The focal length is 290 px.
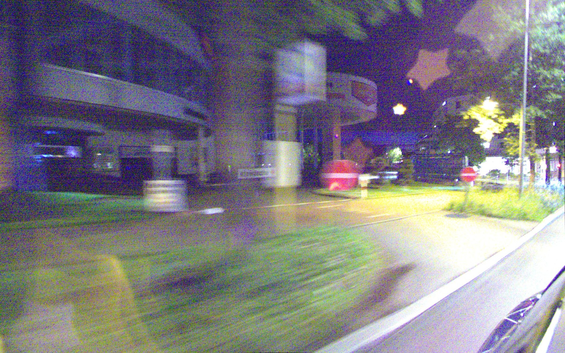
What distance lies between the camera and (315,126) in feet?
230

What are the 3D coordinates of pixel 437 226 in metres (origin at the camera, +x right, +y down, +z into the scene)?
(4.26, 1.37, 7.84)

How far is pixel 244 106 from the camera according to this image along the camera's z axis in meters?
3.37

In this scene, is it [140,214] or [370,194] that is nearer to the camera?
[140,214]

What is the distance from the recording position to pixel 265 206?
10.1 meters

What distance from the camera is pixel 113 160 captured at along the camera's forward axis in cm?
3396

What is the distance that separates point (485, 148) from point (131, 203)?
74976mm

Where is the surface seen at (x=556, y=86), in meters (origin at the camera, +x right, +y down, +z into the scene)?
(14.32, -4.33, 15.07)

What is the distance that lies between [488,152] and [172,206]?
87.2 m

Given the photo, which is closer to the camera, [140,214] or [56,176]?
[140,214]

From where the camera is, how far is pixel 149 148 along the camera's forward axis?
27.5 feet

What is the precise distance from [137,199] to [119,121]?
2066cm

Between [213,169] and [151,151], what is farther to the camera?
[213,169]

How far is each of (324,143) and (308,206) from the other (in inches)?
2332

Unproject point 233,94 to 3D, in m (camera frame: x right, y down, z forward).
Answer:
(-0.52, -0.87, 3.36)

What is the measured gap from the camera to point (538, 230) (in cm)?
797

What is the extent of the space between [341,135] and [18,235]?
220ft

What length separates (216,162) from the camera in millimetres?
44190

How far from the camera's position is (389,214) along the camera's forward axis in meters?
9.10

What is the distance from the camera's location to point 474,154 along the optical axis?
6471cm

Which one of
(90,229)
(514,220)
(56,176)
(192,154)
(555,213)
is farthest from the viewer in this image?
(192,154)

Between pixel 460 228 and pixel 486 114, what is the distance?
12216mm

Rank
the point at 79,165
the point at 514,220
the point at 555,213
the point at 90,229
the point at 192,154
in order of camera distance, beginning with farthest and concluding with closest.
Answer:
the point at 192,154, the point at 79,165, the point at 555,213, the point at 514,220, the point at 90,229
